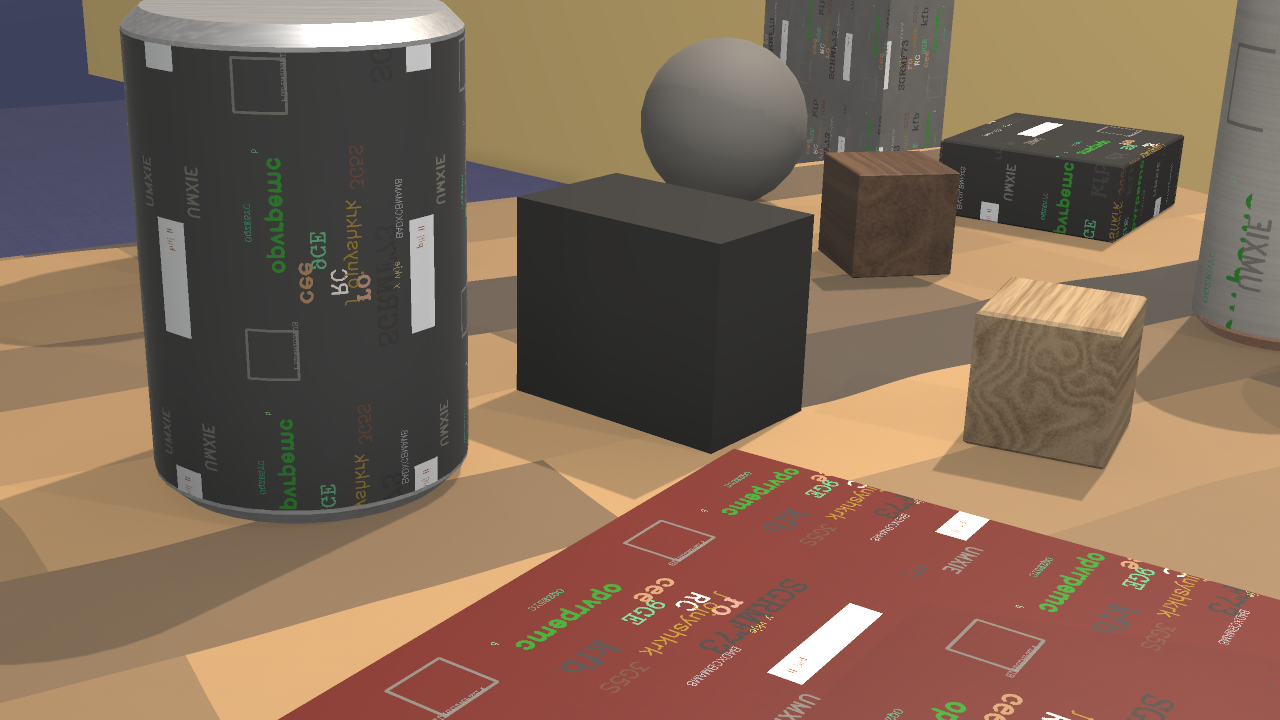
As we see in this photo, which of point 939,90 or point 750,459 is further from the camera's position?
point 939,90

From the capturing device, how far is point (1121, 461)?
0.401 metres

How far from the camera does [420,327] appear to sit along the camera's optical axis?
1.145ft

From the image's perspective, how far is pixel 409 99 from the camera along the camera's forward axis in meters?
0.331

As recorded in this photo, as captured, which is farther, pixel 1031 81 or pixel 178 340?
pixel 1031 81

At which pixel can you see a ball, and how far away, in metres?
(724, 119), 0.602 metres

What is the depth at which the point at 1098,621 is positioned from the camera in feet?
0.889

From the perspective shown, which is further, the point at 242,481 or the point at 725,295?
the point at 725,295

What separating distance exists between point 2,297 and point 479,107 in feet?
11.435

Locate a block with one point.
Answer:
(888,213)

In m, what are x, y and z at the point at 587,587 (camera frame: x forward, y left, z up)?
(0.277, 0.009, -0.040)

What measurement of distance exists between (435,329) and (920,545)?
121 millimetres

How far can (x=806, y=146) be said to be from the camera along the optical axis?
190.2cm

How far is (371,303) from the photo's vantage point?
338 mm

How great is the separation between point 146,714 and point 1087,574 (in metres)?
0.170

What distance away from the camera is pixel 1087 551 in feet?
0.973

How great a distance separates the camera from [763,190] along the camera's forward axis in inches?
24.62

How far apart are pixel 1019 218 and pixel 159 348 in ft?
1.238

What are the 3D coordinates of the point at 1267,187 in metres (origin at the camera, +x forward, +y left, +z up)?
(0.472, -0.187, 0.051)
